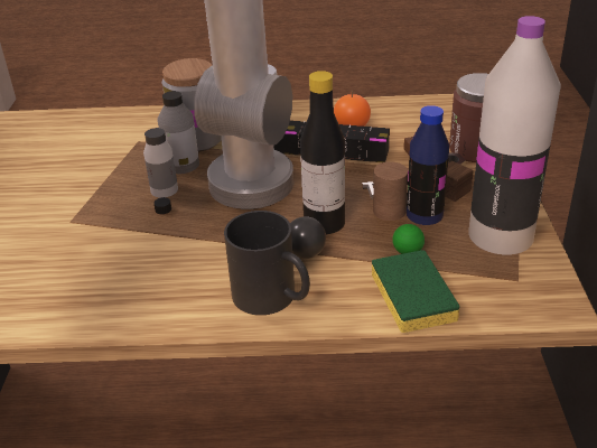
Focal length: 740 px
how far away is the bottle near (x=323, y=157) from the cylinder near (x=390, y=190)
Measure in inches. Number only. 4.9
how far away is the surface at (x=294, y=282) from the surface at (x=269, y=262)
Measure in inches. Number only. 3.0
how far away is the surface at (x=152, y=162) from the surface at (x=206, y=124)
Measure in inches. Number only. 4.3
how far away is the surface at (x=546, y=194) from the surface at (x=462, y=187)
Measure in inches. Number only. 53.6
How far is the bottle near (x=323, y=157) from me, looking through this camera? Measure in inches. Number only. 38.0
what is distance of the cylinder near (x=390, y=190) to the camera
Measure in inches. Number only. 40.6
